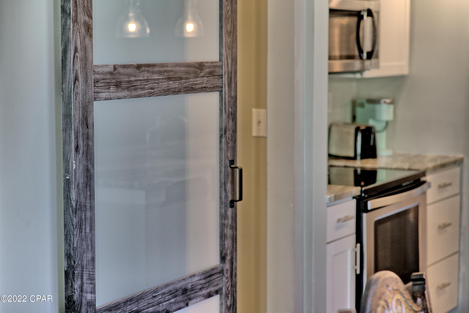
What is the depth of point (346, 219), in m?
4.621
